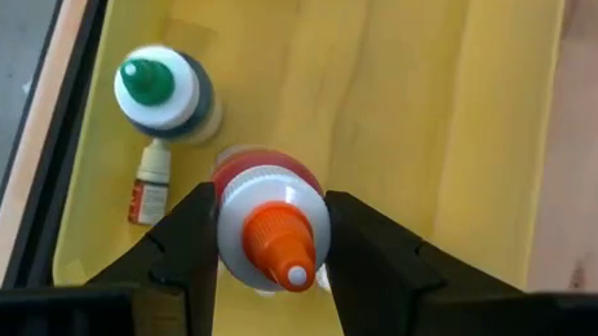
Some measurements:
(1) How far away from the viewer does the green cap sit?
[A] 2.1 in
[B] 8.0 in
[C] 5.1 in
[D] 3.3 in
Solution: C
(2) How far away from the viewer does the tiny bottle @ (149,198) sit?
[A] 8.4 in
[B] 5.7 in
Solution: A
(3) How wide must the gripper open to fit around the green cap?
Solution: 0.6 in.
